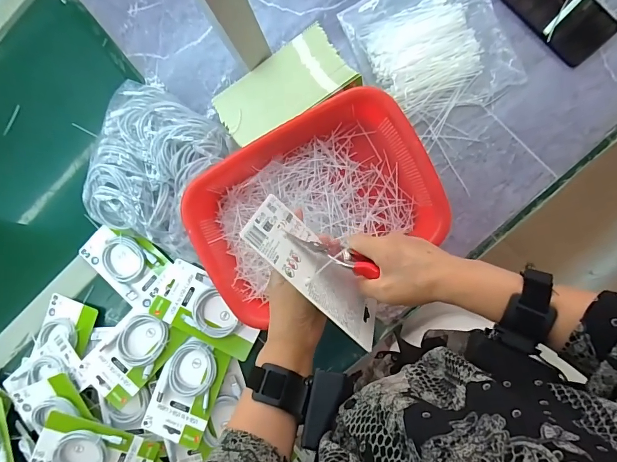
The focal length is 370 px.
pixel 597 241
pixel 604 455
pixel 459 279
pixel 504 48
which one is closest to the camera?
pixel 604 455

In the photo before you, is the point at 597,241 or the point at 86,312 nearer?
the point at 86,312

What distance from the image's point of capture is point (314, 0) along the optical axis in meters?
0.60

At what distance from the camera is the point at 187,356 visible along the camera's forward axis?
1.991 feet

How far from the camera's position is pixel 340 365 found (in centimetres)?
61.7

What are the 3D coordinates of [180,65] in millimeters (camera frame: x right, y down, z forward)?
(-219, -284, 636)

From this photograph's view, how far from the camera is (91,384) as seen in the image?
0.60 meters

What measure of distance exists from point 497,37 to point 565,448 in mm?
553

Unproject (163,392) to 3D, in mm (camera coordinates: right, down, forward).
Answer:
(-231, 257, 590)

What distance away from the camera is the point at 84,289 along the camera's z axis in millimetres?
651

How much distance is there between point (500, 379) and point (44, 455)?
0.68 meters

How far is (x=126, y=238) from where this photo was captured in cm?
62.8

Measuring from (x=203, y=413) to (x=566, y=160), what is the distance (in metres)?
0.67

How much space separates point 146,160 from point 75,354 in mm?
349

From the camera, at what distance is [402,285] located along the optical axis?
0.36 metres

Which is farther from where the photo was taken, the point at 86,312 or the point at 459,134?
the point at 86,312

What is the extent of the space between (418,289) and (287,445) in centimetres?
19.2

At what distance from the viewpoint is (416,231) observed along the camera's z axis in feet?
1.81

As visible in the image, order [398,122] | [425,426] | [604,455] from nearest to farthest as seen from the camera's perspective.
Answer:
[604,455] < [425,426] < [398,122]

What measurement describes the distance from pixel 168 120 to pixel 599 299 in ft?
1.78

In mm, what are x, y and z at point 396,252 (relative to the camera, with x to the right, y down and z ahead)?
(89, 21, 377)

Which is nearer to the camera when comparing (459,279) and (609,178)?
(459,279)

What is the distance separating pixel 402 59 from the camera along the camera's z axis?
0.56m
